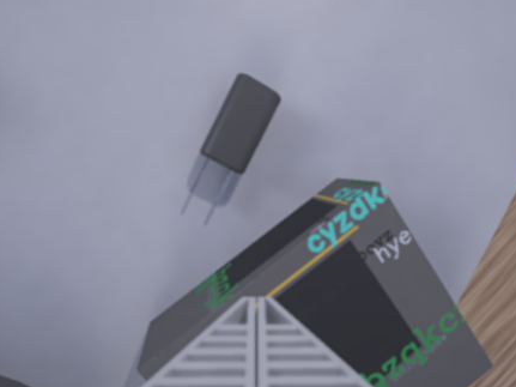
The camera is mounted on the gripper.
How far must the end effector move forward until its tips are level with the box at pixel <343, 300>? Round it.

5 centimeters

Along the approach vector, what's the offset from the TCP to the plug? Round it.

9 centimeters

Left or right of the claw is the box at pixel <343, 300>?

right

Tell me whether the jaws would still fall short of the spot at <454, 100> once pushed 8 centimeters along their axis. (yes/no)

yes

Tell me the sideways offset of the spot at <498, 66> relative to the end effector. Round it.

14 centimeters right

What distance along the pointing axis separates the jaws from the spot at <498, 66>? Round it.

14 centimeters

